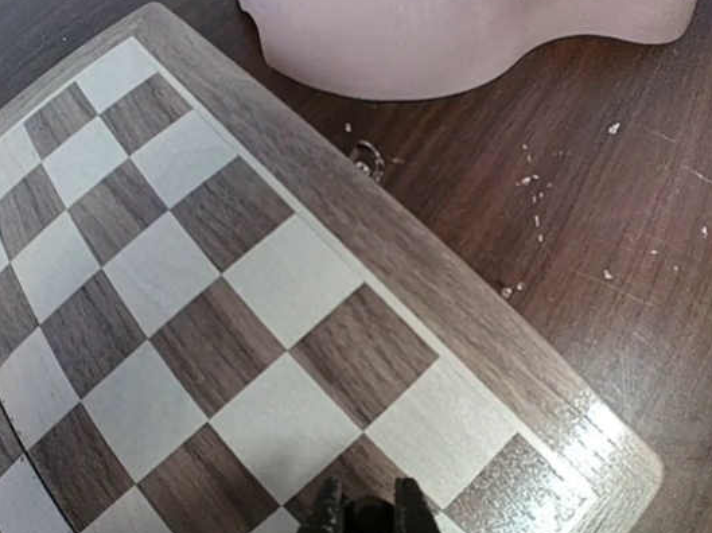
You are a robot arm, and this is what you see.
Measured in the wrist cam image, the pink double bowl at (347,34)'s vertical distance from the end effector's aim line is 10.1 cm up.
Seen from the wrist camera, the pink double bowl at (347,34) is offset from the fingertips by 0.9 cm left.
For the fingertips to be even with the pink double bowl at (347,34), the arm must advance 11.9 cm.
